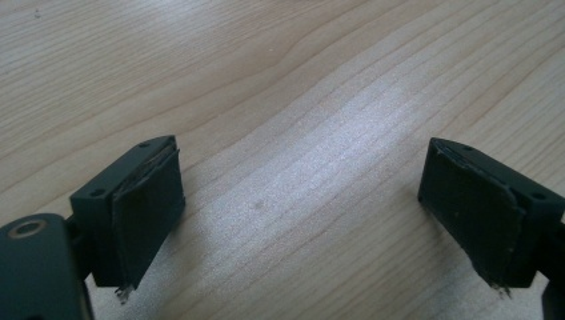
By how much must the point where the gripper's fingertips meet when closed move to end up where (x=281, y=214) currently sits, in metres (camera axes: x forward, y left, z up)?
(-0.012, 0.010, -0.017)

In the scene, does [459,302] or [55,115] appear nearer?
[459,302]

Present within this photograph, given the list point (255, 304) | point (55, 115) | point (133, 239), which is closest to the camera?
point (133, 239)

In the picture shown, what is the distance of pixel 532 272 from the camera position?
0.062 meters

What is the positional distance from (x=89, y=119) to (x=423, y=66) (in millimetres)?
141

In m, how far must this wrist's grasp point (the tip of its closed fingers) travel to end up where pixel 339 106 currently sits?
0.028

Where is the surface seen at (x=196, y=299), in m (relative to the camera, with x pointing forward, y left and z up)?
(0.088, 0.026, -0.043)

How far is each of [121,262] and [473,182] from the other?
0.276ft

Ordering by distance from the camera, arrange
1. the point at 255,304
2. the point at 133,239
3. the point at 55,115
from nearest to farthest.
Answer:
the point at 133,239, the point at 255,304, the point at 55,115

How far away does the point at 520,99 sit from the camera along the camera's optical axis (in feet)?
0.401

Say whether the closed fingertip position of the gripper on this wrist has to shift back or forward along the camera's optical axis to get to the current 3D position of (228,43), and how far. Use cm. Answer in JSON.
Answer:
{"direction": "forward", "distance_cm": 1.8}

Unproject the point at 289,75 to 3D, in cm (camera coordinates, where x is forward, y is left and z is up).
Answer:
(12.3, -0.3, 3.6)

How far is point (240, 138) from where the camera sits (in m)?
0.111

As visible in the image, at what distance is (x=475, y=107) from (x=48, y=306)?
145 millimetres

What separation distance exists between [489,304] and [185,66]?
0.141 meters

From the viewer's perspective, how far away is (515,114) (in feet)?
0.391

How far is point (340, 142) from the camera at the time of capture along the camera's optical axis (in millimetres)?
111

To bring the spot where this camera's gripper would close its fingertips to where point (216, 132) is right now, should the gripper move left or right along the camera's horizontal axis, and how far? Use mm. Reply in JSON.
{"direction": "left", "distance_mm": 35}

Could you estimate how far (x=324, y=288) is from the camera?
91 millimetres

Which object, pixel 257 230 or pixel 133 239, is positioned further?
pixel 257 230

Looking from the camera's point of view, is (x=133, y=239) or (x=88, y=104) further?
(x=88, y=104)

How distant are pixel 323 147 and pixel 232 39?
66 millimetres

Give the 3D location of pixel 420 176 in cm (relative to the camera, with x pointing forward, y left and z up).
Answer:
(10.7, -5.1, -0.6)

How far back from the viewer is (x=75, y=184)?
10.2cm

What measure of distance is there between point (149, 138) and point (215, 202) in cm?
3.7

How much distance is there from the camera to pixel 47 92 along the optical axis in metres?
0.117

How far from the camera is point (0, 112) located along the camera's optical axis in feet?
0.370
